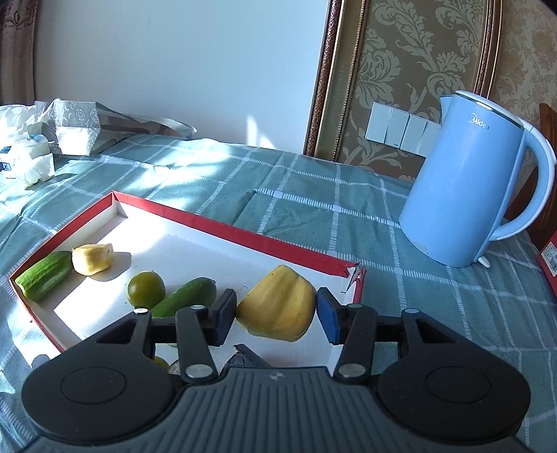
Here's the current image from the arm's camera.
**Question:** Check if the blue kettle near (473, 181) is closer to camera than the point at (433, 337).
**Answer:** No.

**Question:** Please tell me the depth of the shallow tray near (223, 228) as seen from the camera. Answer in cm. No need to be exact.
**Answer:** 26 centimetres.

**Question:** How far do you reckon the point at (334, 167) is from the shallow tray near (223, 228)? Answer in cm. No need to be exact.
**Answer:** 33 centimetres.

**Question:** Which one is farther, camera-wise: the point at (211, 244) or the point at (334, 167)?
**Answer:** The point at (334, 167).

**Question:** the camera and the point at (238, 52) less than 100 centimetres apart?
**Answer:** Yes.

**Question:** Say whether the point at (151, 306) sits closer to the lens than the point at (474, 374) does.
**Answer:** No.

